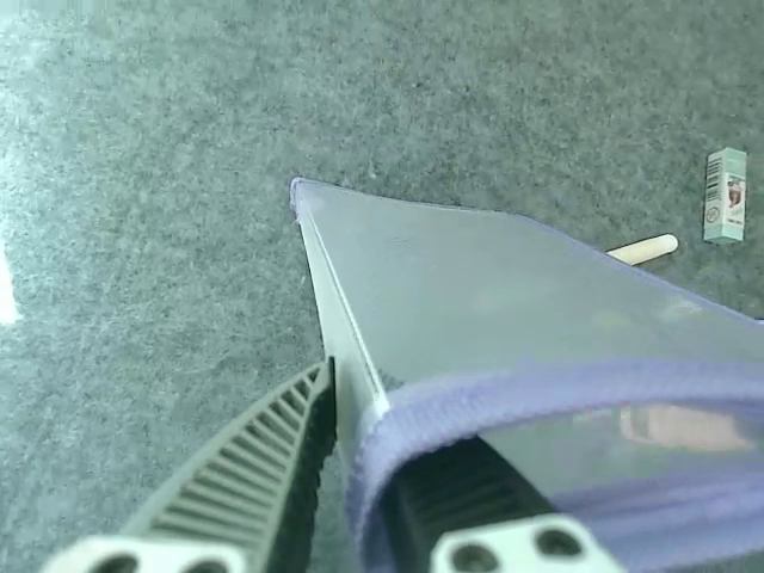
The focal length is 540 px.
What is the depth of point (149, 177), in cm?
23.8
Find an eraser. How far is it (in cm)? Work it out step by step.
Pixel: (725, 197)
Edges: (723, 239), (726, 147)
Size in the image = √((726 − 723)² + (239 − 147)²) = 92 px
Real size ≈ 5.1 cm
Distance from the camera = focal length × real size ÷ size in the image = 540 × 5.1 ÷ 92 = 29.9 cm
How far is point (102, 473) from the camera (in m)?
0.244
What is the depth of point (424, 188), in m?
0.265
